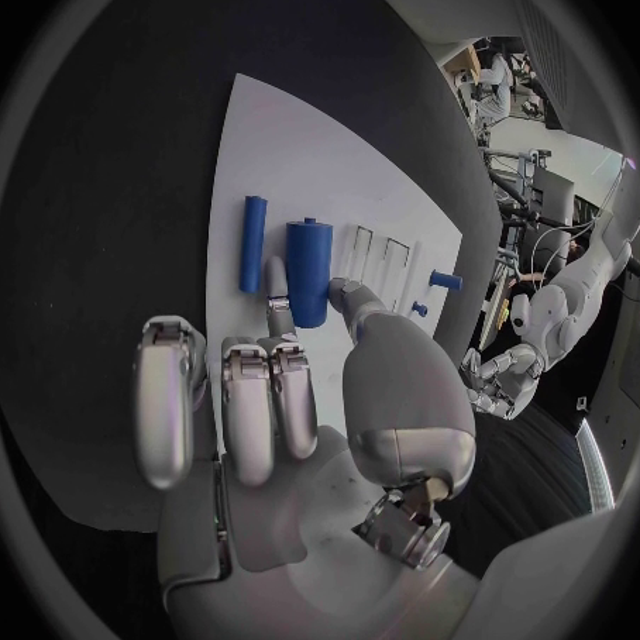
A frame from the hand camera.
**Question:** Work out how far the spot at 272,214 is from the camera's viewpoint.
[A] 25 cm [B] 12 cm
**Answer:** B

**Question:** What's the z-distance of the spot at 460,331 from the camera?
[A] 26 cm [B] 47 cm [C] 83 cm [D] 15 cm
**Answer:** B

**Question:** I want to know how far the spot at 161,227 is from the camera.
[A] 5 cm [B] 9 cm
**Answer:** B

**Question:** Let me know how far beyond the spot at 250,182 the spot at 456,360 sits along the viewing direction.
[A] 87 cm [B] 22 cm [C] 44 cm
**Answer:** C

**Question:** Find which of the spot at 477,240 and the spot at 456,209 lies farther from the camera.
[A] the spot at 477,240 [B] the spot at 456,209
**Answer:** A

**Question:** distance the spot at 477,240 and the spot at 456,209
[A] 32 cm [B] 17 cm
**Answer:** B

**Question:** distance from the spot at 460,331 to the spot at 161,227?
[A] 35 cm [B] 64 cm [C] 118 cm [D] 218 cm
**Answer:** B

